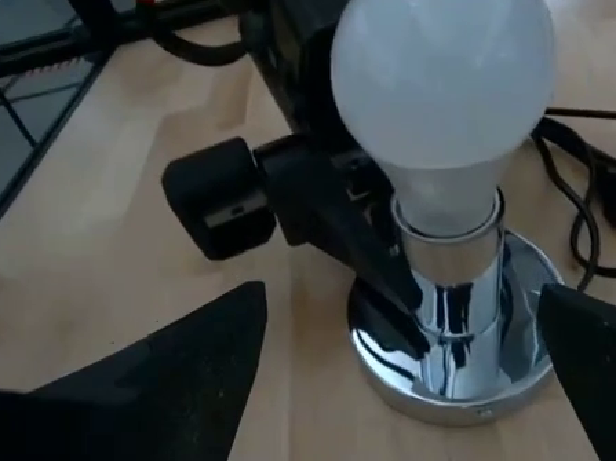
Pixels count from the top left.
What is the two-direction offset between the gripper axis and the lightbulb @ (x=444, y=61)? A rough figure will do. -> Right by 1 cm, up by 5 cm.
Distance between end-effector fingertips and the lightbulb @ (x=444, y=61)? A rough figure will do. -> 6 cm.
